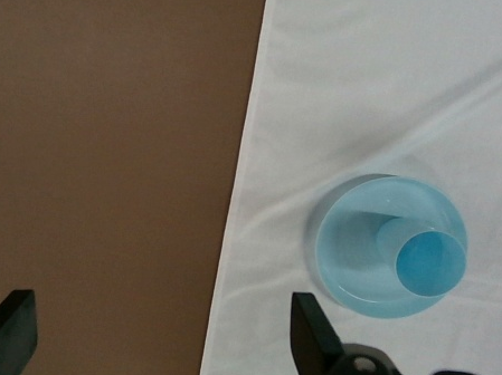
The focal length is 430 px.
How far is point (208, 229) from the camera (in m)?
0.558
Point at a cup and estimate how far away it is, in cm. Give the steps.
Position in the image: (432, 261)
Endpoints: (404, 287), (432, 227)
Apparent span = √((432 - 404)² + (287 - 227)²) = 66 px
True span ≈ 7.2 cm
Depth = focal length · true span / apparent span = 430 · 7.2 / 66 = 46.9 cm
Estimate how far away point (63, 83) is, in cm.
54.2
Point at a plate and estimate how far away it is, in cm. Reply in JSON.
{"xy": [349, 250], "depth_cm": 54.9}
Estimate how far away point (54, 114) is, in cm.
54.8
